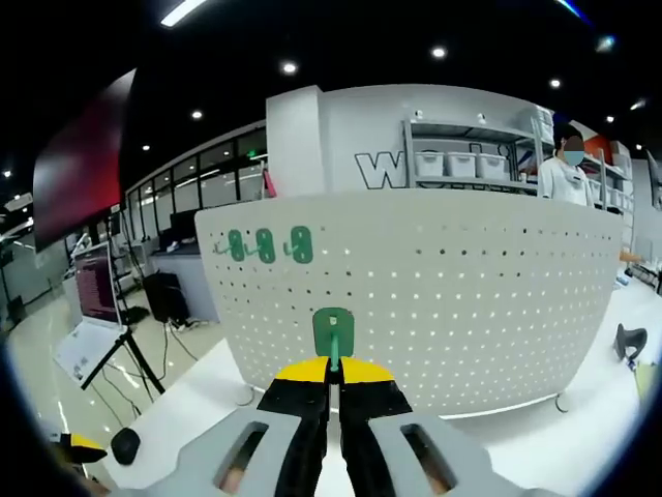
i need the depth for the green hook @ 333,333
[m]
Approx. 0.128 m
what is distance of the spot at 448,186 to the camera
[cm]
Approx. 221.9 cm
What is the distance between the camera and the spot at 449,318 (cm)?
Approx. 22.6 cm
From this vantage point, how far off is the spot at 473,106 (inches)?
Approx. 72.7 in
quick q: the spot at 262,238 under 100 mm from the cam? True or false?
False
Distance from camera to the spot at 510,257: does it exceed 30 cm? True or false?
False
